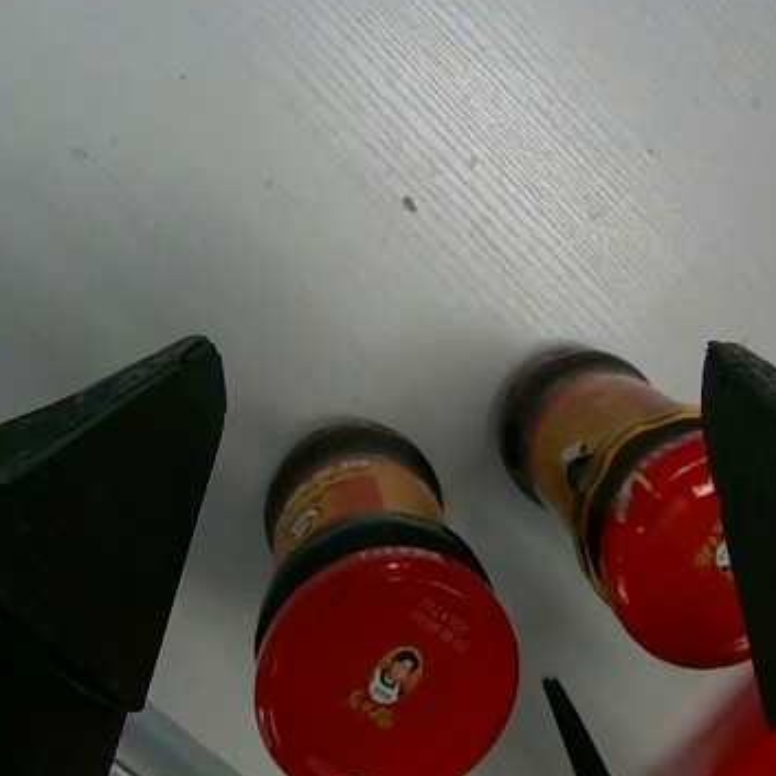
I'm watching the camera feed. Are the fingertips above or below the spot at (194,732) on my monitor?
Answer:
above
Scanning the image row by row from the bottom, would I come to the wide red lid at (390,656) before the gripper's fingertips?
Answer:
yes
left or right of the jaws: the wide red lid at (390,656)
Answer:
left
